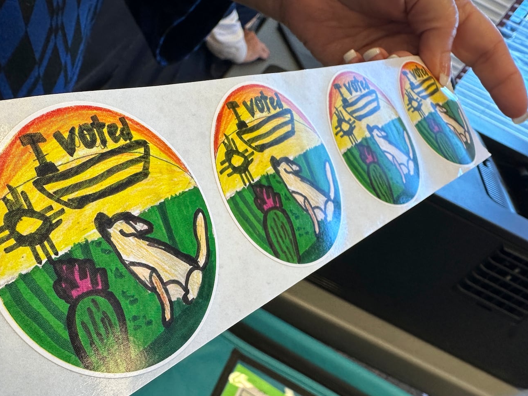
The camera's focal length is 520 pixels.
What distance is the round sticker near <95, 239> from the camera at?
9.2 centimetres

